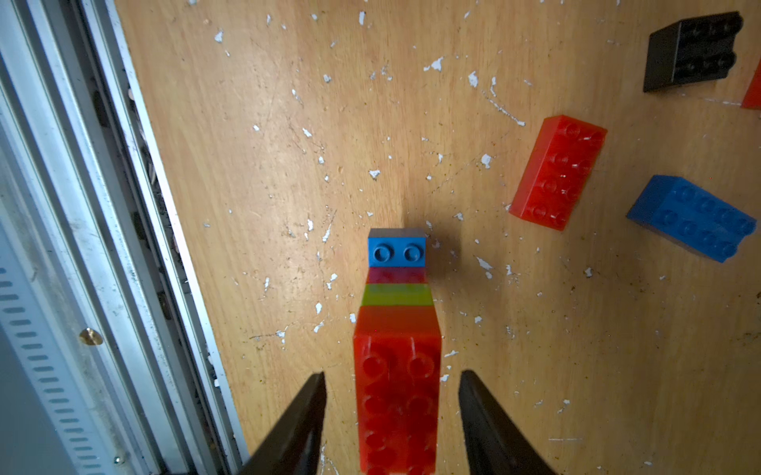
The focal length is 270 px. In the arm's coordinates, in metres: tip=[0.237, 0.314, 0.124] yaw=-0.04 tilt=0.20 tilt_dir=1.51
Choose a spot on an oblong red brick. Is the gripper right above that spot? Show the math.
Oblong red brick: at (397, 370)
Where the gripper would land: (387, 387)
Error right in the image ≈ 0.004 m
Error up in the image ≈ 0.008 m
Image right, in the arm's axes = (cos(yaw), sin(yaw)) = (cos(-0.04), sin(-0.04)) = (0.999, -0.040)
Image up, in the arm's axes = (-sin(yaw), cos(yaw)) = (0.040, 0.999)
Move = error right × image right + error up × image up = 0.004 × (0.999, -0.040) + 0.008 × (0.040, 0.999) = (0.004, 0.008) m
New position = tip + move = (0.237, 0.314) + (0.004, 0.008) = (0.241, 0.322) m
Distance to move = √(0.004² + 0.008²) = 0.009 m
Lined up (within 0.02 m)? 0.009 < 0.02, so yes
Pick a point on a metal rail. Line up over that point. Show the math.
Metal rail: at (123, 206)
Where the gripper would land: (387, 387)
Error right in the image ≈ -0.208 m
Error up in the image ≈ 0.038 m
Image right, in the arm's axes = (cos(yaw), sin(yaw)) = (cos(-0.04), sin(-0.04)) = (0.999, -0.040)
Image up, in the arm's axes = (-sin(yaw), cos(yaw)) = (0.040, 0.999)
Move = error right × image right + error up × image up = -0.208 × (0.999, -0.040) + 0.038 × (0.040, 0.999) = (-0.206, 0.046) m
New position = tip + move = (0.237, 0.314) + (-0.206, 0.046) = (0.031, 0.360) m
Distance to move = √((-0.206)² + 0.046²) = 0.211 m
Lined up already (within 0.02 m)? 0.211 ≥ 0.02, so no
